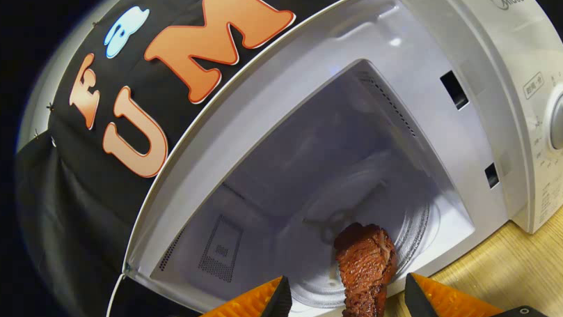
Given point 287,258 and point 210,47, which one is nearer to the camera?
point 287,258

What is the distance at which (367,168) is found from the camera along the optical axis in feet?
1.051

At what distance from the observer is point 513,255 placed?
103 mm

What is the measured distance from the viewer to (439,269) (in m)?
0.155

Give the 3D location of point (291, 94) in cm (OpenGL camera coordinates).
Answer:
(0.3, 3.4, -10.4)

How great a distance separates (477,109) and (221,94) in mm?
143

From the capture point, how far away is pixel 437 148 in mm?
115

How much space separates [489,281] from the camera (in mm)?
107

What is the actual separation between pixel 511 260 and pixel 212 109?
26.3 cm

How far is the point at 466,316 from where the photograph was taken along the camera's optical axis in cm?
5.0

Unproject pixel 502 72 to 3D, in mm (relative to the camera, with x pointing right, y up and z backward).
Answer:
(101, 56, -65)

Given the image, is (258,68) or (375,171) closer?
(258,68)

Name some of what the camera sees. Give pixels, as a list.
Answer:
- light wooden table (558,274)

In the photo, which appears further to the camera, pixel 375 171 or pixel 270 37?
pixel 270 37

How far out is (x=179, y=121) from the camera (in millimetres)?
619

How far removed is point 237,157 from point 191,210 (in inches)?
2.06

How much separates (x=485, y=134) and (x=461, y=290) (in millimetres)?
165

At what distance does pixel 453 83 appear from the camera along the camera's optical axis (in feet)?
0.313
